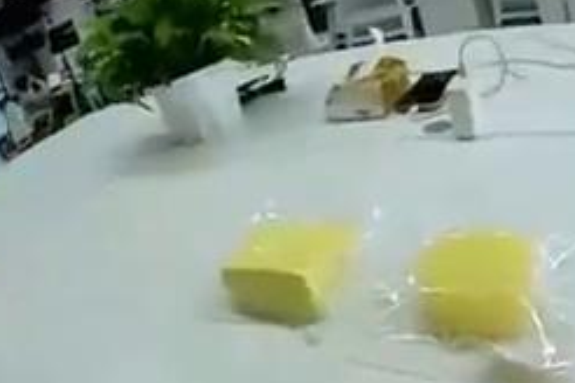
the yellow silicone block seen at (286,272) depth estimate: 35.8 centimeters
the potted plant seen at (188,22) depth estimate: 78.1 centimeters
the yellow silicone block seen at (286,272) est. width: 8.7 centimeters
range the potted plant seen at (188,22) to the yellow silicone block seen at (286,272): 59.3 centimeters
